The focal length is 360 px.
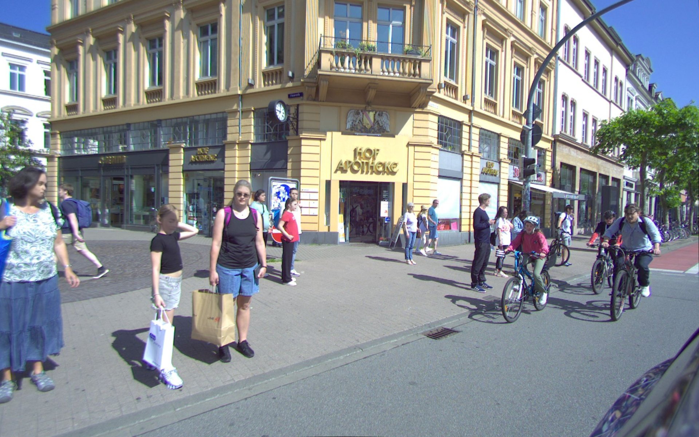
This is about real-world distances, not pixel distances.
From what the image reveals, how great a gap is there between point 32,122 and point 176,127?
913 inches

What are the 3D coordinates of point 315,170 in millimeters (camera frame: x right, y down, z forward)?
(-1057, -1539, 13114)

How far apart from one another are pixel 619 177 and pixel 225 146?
3421 centimetres

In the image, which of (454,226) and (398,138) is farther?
(454,226)

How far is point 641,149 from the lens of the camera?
2110 cm

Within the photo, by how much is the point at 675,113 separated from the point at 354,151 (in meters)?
17.2

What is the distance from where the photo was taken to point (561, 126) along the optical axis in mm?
22319

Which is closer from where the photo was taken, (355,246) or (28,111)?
(355,246)

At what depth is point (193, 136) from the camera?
15.9 meters

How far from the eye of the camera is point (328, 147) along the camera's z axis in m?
13.2

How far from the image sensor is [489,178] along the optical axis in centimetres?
1686

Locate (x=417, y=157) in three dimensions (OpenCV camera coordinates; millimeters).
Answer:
(2740, -2063, 13599)

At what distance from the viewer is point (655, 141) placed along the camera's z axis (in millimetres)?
18624

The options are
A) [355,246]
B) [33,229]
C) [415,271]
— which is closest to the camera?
[33,229]

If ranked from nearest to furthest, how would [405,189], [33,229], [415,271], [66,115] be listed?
[33,229], [415,271], [405,189], [66,115]

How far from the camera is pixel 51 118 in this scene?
20336mm

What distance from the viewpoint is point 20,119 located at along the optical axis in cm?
2953

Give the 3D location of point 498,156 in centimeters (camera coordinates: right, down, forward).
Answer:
(754, -272, 1772)

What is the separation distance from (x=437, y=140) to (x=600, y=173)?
68.4ft

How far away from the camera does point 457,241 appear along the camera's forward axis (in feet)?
49.8

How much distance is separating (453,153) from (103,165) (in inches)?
684

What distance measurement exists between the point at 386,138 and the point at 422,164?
1657mm

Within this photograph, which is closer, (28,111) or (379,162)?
(379,162)
